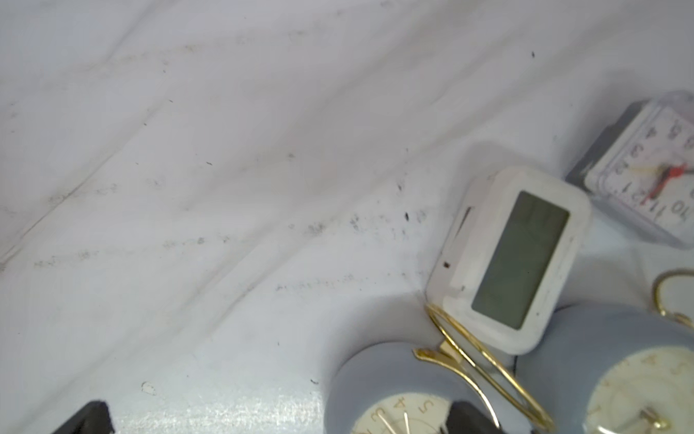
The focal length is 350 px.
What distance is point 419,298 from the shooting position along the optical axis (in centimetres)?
23.2

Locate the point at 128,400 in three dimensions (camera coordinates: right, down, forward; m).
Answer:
(-0.147, 0.116, 0.206)

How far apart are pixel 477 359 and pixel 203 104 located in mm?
234

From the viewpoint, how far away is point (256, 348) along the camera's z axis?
0.716 ft

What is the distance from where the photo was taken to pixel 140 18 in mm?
218

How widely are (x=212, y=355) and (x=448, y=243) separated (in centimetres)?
16.5

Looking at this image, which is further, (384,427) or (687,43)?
(687,43)

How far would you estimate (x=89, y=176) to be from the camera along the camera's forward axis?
0.685 ft

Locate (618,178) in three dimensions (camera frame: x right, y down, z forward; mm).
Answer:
(142, -19, 222)

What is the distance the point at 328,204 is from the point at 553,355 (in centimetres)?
14.2

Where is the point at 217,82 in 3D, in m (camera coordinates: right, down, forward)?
(-0.088, -0.084, 0.222)

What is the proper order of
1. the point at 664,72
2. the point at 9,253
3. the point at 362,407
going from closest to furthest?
the point at 362,407 < the point at 9,253 < the point at 664,72

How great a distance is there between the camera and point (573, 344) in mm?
200

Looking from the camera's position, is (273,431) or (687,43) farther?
(687,43)

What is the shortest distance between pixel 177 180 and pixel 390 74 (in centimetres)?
15.3

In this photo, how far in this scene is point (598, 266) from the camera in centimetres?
24.5

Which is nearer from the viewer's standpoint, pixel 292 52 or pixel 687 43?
pixel 292 52

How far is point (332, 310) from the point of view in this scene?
8.87 inches

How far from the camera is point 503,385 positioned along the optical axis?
0.236 meters

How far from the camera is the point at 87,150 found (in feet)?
0.687

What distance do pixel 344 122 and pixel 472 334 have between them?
138 mm

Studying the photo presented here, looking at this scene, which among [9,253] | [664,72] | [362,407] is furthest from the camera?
[664,72]

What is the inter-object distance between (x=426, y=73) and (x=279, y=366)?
0.653 feet
